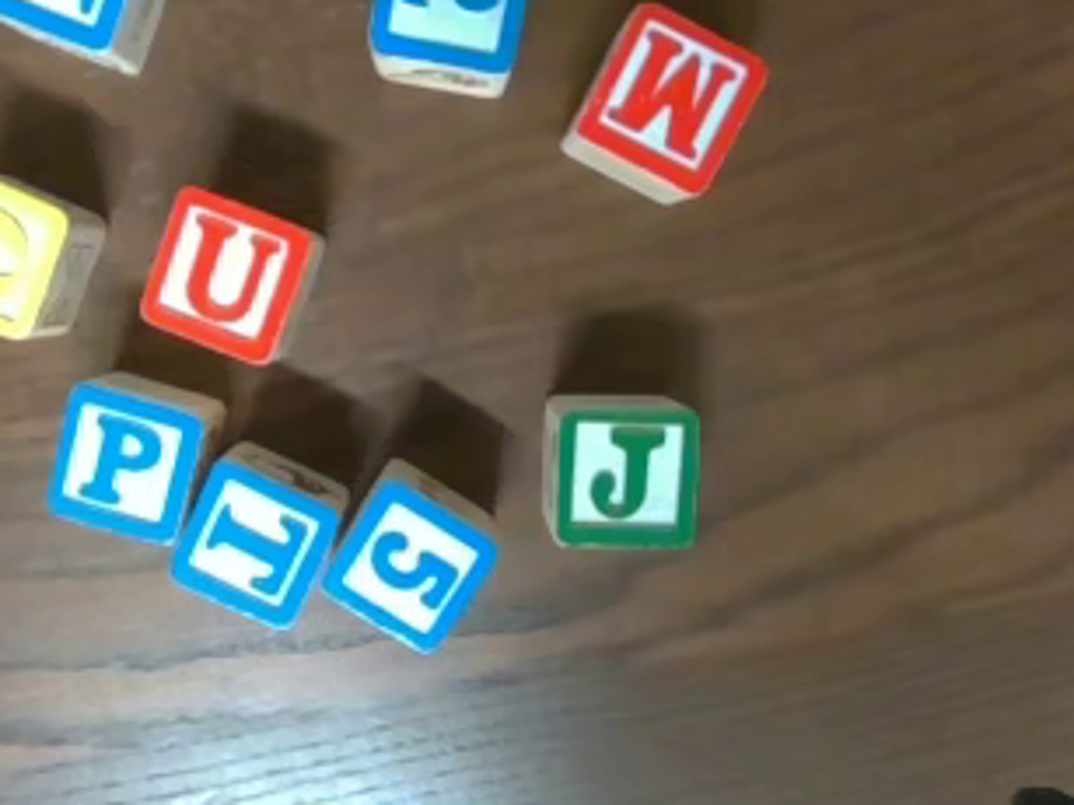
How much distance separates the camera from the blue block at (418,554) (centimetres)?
roughly 25.0 cm

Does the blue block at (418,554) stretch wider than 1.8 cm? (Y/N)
Y

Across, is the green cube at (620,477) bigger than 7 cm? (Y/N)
N

